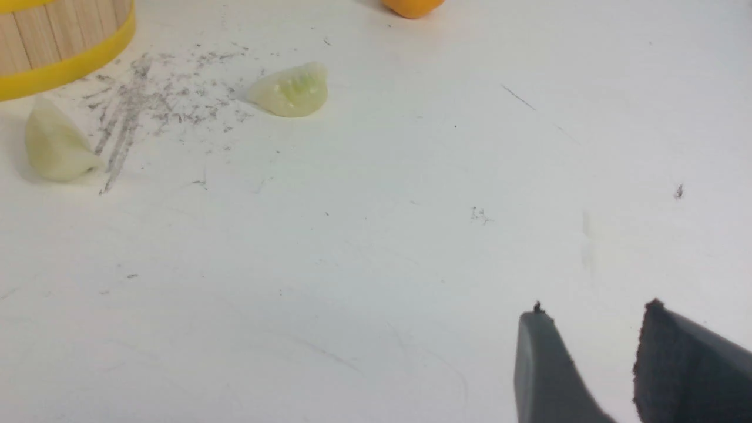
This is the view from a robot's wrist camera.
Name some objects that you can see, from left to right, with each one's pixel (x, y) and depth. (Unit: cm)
1. wooden steamer basket: [45, 44]; 32.4 cm
2. white dumpling: [57, 150]; 27.3 cm
3. white dumpling: [299, 91]; 35.1 cm

